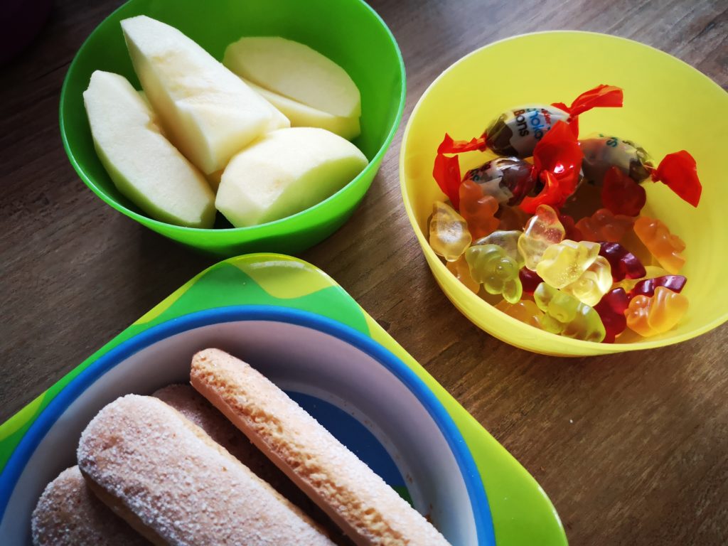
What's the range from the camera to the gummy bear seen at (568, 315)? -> 220 mm
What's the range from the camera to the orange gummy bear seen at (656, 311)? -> 220 mm
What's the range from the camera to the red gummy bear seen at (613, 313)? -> 227 mm
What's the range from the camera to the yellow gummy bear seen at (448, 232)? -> 233 mm
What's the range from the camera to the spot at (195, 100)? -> 230 mm
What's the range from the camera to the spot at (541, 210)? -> 231 mm
